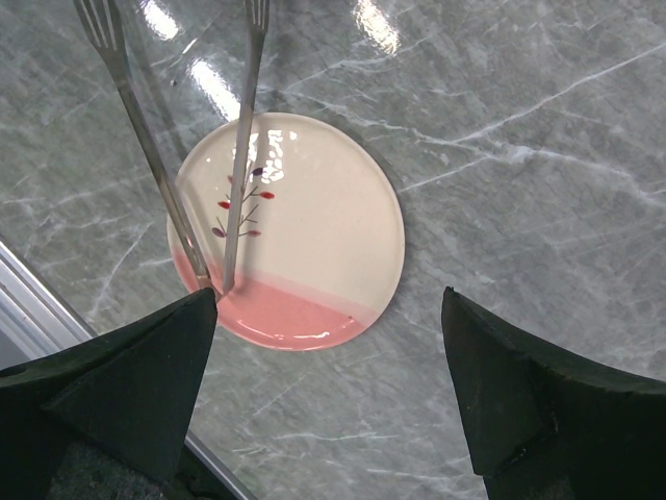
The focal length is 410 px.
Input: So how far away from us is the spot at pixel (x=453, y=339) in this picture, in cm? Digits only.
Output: 13.3
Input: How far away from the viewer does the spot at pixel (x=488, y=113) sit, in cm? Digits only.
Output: 30.2
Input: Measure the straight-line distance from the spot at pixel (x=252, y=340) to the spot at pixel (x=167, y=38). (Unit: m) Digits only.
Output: 0.267
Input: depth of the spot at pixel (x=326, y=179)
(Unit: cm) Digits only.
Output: 33.1
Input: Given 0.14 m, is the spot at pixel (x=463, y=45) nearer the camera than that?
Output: no
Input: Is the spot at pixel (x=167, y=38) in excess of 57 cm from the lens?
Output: no
